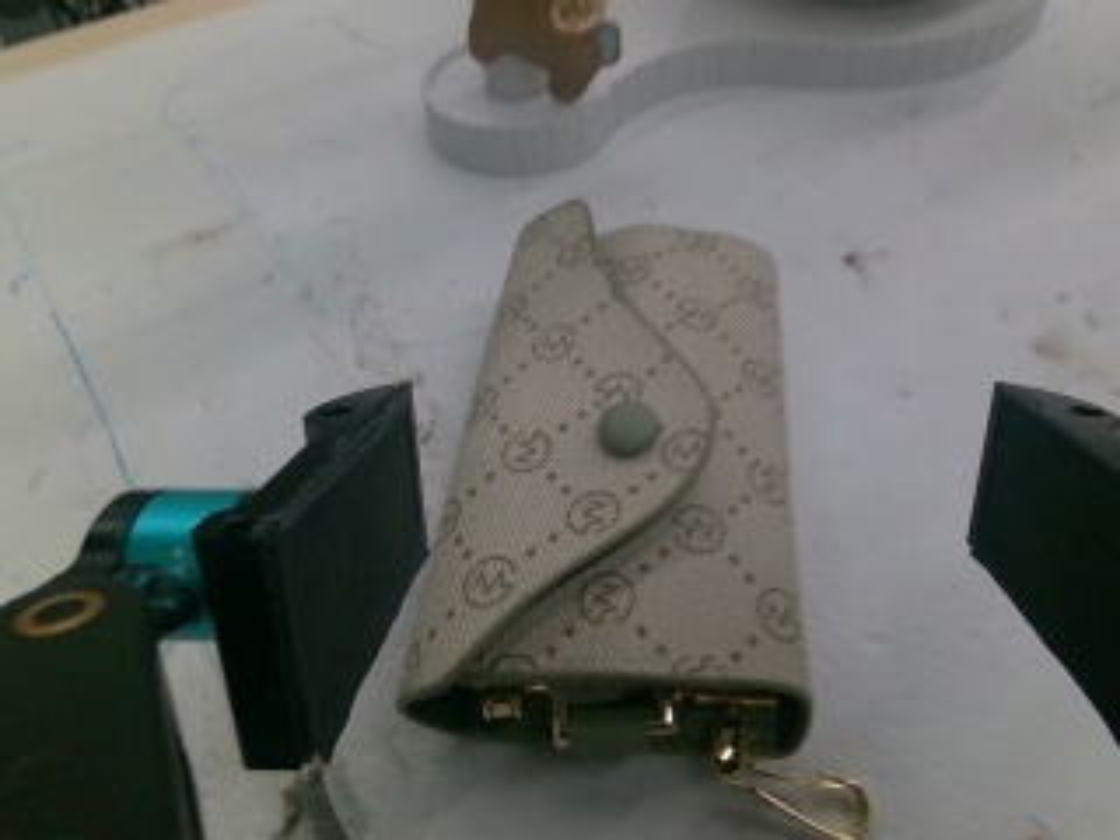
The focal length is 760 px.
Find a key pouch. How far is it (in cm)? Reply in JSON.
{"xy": [607, 635], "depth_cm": 11.0}
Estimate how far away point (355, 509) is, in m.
0.083
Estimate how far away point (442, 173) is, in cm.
22.4
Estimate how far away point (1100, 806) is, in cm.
11.8
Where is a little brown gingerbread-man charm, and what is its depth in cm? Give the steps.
Location: (561, 33)
Edges: (470, 50), (617, 50)
Size in the image = 617 - 470 = 147 px
Physical size ≈ 4.1 cm
Depth = focal length · physical size / size in the image = 760 · 4.1 / 147 = 21.2 cm
